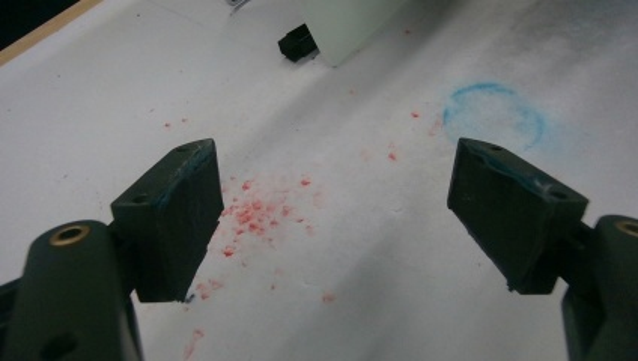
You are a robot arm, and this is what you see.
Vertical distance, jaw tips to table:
5.0 cm
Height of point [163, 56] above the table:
0.0 cm
